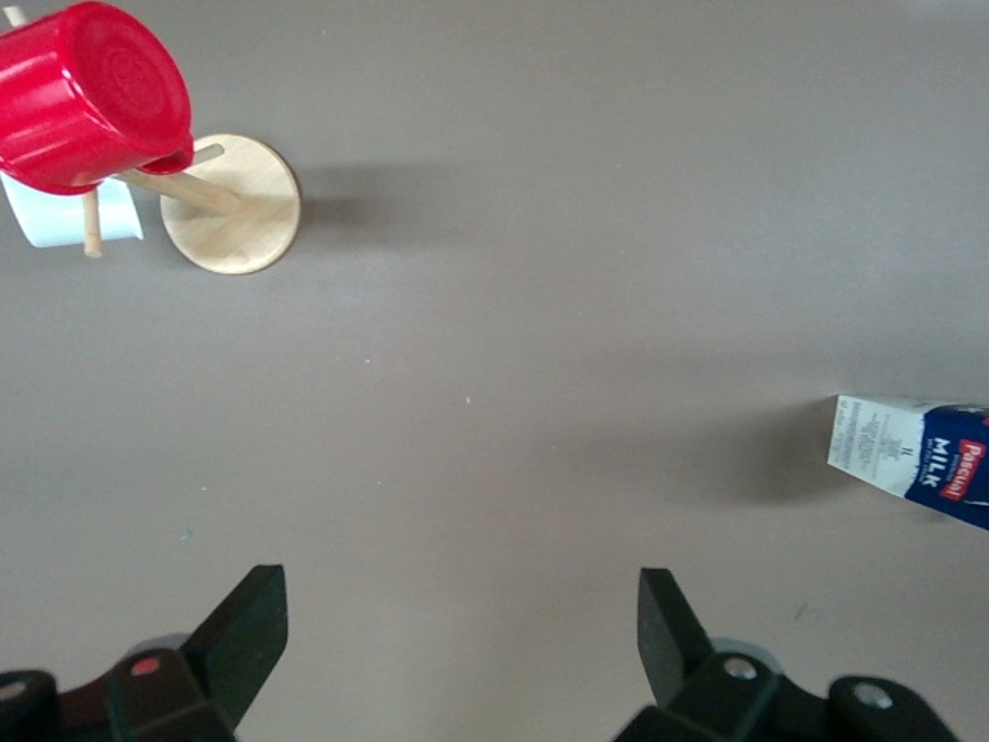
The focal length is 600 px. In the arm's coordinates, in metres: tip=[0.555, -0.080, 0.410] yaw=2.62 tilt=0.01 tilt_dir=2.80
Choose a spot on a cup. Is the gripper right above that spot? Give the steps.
Cup: pixel (95, 96)
Spot straight below the gripper: (484, 405)
Offset right in the image ≈ -0.160 m
Offset up in the image ≈ 0.178 m
Image right, in the arm's axes = (cos(yaw), sin(yaw)) = (cos(2.62), sin(2.62)) = (-0.867, 0.498)
Image up, in the arm's axes = (-sin(yaw), cos(yaw)) = (-0.498, -0.867)
Move = offset right · image right + offset up · image up = -0.160 · (-0.867, 0.498) + 0.178 · (-0.498, -0.867) = (0.050, -0.234) m
Goal = tip + move = (0.555, -0.080) + (0.050, -0.234) = (0.605, -0.314) m
Distance to move = √(0.050² + (-0.234)²) = 0.239 m
Lined up (within 0.02 m)? 0.239 ≥ 0.02, so no
